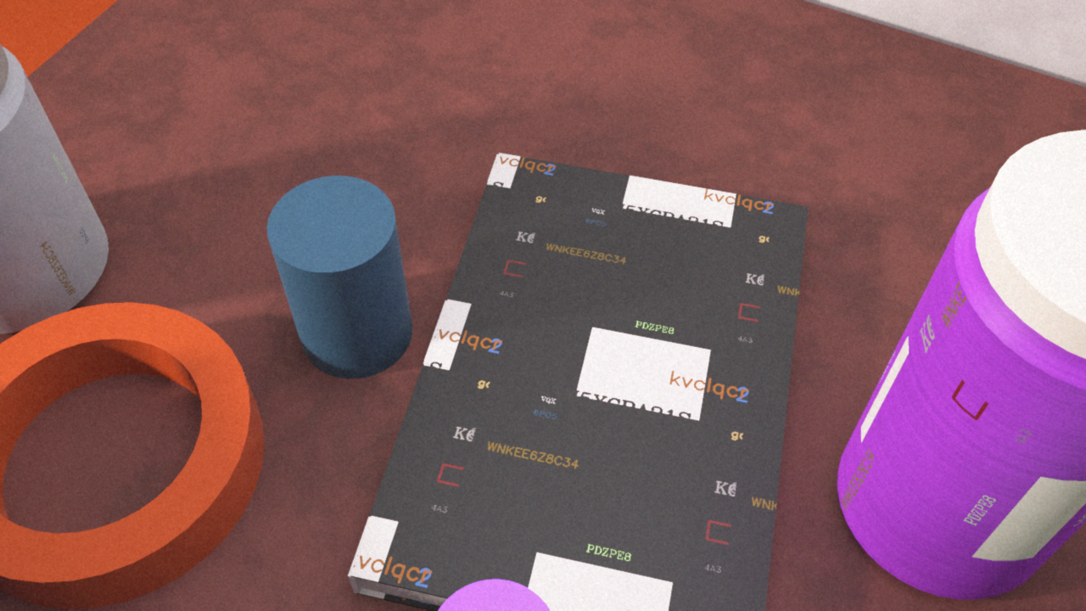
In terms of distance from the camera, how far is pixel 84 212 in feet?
1.34

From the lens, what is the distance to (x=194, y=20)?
52.6 cm

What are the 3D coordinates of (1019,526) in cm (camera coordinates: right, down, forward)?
(13.7, 6.3, 30.2)

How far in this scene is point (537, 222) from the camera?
16.88 inches

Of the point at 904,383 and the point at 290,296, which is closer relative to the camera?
the point at 904,383

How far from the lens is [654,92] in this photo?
498 millimetres

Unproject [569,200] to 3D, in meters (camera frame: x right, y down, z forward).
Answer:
(0.011, -0.044, 0.436)

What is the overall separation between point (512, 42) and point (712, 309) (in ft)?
0.63

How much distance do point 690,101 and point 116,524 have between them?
30.8 centimetres

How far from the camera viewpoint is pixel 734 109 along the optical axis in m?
0.49

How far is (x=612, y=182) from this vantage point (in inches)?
17.41

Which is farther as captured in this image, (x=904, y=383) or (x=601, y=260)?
(x=601, y=260)

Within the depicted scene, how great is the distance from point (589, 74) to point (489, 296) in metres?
0.15

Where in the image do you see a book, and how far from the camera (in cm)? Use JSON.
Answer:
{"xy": [597, 400], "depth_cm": 37.9}

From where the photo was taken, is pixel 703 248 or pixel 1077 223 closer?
pixel 1077 223

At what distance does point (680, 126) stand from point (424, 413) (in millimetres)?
195

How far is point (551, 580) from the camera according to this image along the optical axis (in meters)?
0.34

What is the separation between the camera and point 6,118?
0.35 m
